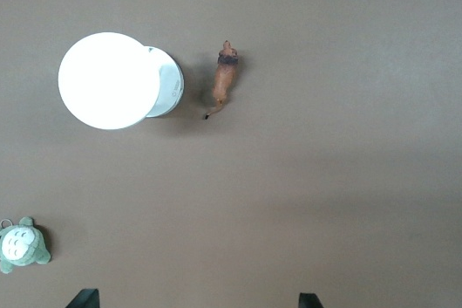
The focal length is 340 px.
Query: How broad is the white round lid-like disc seen at column 108, row 73 in mm? Leave out the unit.
Result: 114
